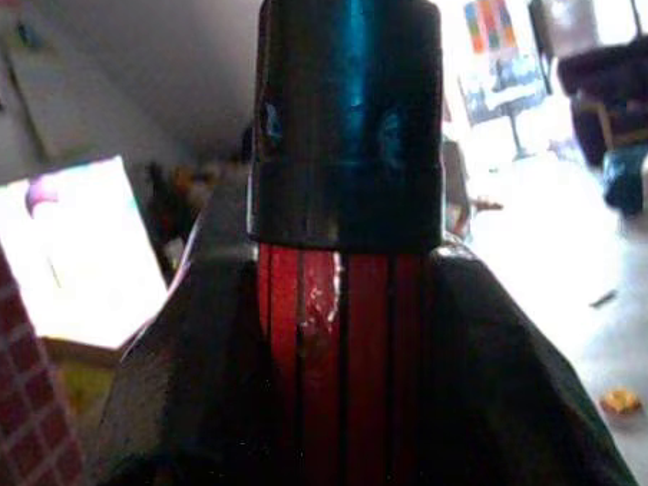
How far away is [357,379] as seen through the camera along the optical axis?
0.065m

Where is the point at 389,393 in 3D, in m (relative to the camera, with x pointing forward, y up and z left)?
(0.066, -0.016, -0.007)

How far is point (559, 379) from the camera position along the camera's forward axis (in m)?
0.063

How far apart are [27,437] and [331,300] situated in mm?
642

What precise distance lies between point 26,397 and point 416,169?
65.3 centimetres

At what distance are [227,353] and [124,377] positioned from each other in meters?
0.011

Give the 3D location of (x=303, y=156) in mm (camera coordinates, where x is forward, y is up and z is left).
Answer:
(62, 9, 2)

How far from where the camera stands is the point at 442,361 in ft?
0.217

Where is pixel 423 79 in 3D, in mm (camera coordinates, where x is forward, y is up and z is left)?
(62, 17, -11)

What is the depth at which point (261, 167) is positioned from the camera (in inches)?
2.61

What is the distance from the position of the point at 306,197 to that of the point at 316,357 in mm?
17

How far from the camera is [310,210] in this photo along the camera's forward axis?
62 millimetres

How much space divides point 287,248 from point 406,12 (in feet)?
0.092

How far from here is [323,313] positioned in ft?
0.207

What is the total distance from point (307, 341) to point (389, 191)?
0.018m

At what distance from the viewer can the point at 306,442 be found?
6.7 centimetres

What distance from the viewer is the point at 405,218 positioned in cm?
6.2

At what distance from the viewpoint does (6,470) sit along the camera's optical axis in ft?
1.819
